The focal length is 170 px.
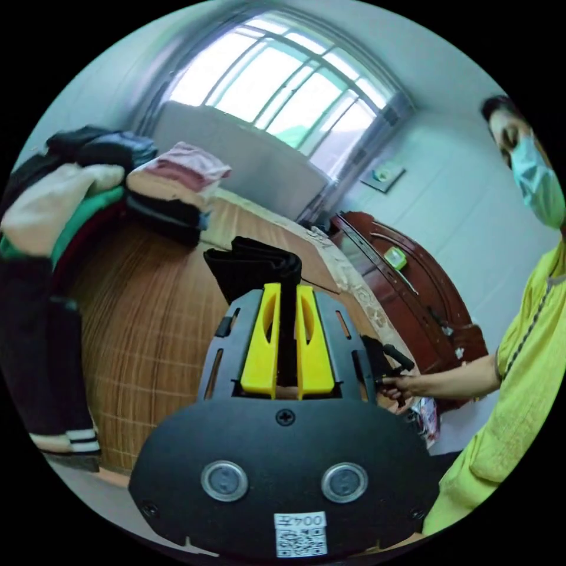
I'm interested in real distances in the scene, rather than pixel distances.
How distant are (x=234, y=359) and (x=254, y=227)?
93.2 cm

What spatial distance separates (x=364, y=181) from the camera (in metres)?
1.949

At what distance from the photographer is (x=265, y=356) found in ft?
0.239

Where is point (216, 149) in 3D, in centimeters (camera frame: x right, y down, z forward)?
(-73.6, -150.0, 132.4)

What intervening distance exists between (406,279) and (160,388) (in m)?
1.595

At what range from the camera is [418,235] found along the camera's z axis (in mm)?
1239

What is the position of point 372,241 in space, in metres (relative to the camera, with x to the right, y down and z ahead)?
(0.928, -0.498, 1.571)

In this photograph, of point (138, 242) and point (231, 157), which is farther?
point (231, 157)

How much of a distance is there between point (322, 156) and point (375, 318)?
217.6cm

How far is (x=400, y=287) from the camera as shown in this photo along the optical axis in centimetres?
119.5

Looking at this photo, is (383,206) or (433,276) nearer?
(433,276)

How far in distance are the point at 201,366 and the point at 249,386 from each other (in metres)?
0.275

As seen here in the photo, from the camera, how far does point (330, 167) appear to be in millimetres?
1974

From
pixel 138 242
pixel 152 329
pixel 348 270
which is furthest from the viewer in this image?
pixel 348 270

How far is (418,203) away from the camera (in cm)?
127.8

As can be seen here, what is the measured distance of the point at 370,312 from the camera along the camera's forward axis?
46.00 inches

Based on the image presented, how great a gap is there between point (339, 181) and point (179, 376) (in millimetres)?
2723

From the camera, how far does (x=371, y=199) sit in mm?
1829

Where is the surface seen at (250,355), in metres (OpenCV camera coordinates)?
(-0.016, 0.031, 0.073)

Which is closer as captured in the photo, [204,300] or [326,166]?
[204,300]

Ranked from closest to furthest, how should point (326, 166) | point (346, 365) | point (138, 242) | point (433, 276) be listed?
point (346, 365) → point (138, 242) → point (433, 276) → point (326, 166)

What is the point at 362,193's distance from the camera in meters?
1.968

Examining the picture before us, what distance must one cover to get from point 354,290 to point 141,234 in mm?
1374
